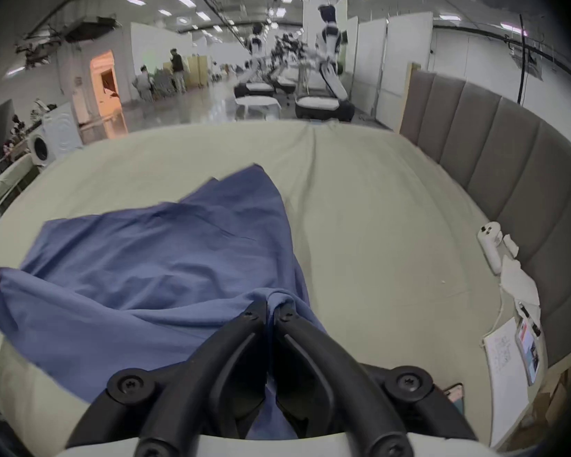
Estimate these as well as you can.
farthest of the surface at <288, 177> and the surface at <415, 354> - the surface at <288, 177>
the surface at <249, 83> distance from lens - 2.93 m
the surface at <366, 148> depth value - 0.59 m
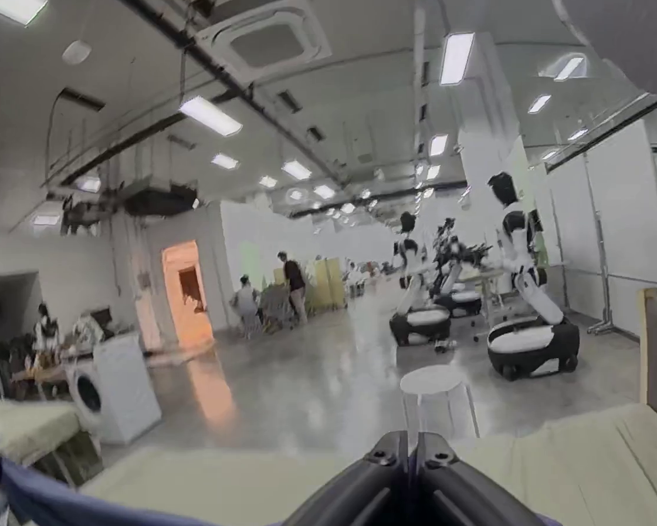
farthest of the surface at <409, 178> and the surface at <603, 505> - the surface at <409, 178>
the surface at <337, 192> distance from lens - 8.53 m
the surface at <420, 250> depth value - 3.78 m
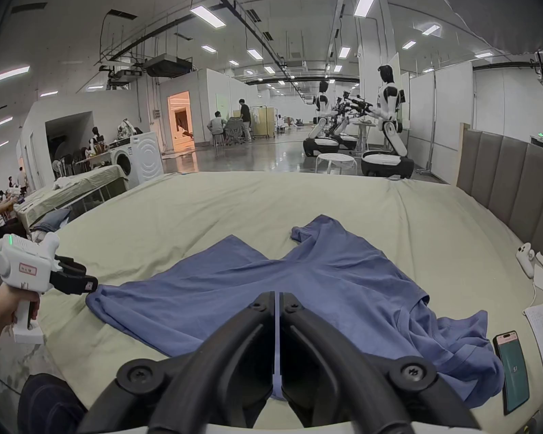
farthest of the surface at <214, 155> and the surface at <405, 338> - the surface at <214, 155>
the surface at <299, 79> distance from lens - 6.40 m
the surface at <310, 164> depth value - 3.47 m
